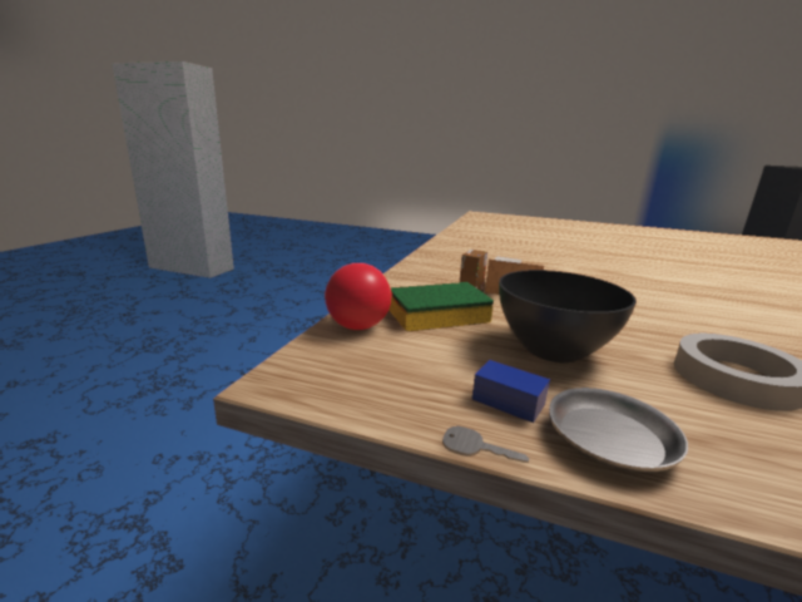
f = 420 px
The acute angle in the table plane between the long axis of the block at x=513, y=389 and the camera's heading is 57°.
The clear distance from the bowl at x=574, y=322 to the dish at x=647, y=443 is 0.05 meters.
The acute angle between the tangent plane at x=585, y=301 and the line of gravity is 22°.
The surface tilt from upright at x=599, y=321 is 8°.
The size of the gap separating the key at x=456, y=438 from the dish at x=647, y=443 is 0.03 meters.
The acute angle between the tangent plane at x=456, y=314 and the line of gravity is 1°.
